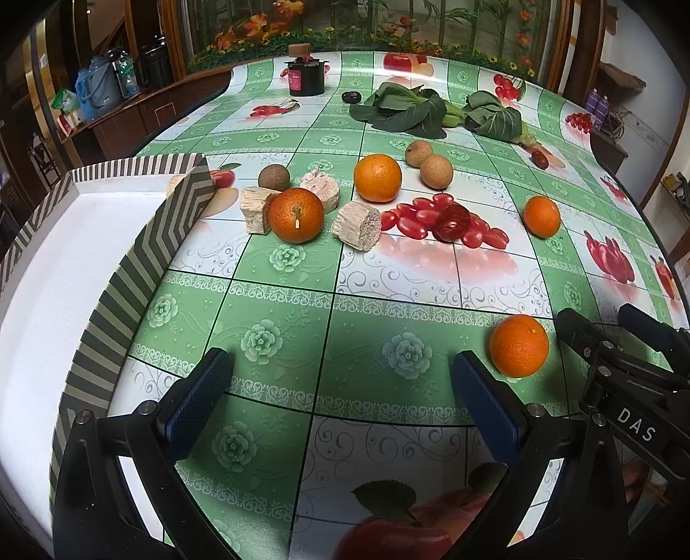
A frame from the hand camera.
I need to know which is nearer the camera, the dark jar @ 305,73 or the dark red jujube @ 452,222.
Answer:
The dark red jujube
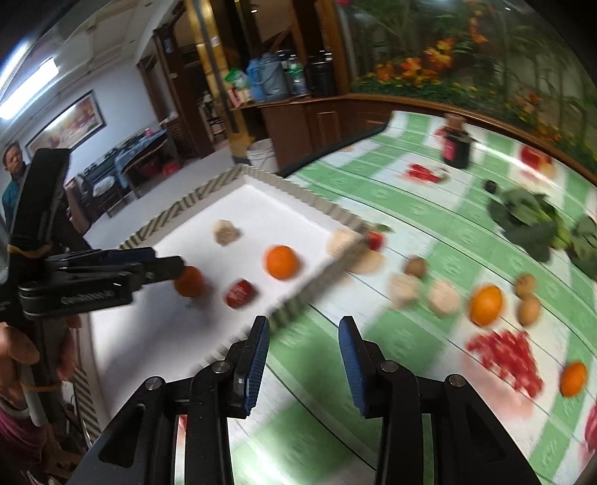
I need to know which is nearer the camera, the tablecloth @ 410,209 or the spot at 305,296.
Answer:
The spot at 305,296
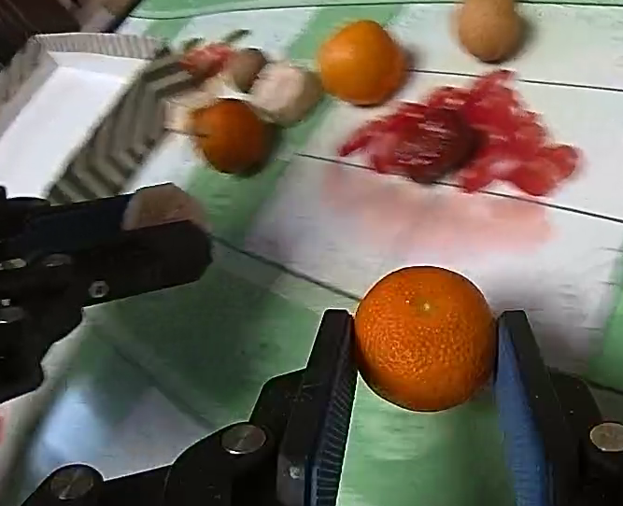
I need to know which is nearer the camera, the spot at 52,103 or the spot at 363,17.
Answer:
The spot at 363,17
